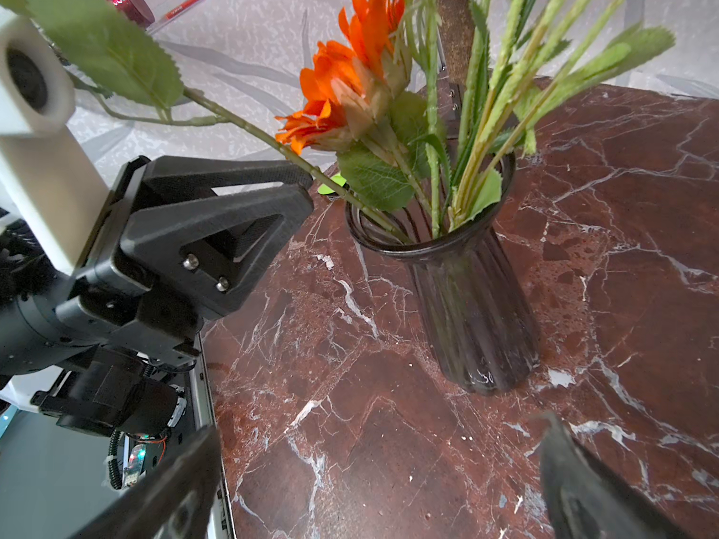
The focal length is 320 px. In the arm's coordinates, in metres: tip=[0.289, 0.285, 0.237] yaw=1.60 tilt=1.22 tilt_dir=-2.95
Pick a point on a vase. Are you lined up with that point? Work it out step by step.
Vase: at (481, 328)
Going straight down, the gripper lands at: (496, 516)
Gap right in the image: about 0.027 m, after correcting for the viewing angle (in raw pixels, the point is left of the landing spot)
Gap up in the image: about 0.090 m
Image right, in the arm's axes = (cos(yaw), sin(yaw)) = (cos(1.60), sin(1.60)) = (-0.029, 1.000)
Image up, in the arm's axes = (-sin(yaw), cos(yaw)) = (-1.000, -0.029)
Move = gap right * image right + gap up * image up = 0.027 * (-0.029, 1.000) + 0.090 * (-1.000, -0.029) = (-0.091, 0.024) m
Target = tip + move = (0.289, 0.285) + (-0.091, 0.024) = (0.198, 0.309) m
Distance to move = sqrt((-0.091)^2 + 0.024^2) = 0.094 m
Lined up (within 0.02 m)? 0.094 >= 0.02, so no
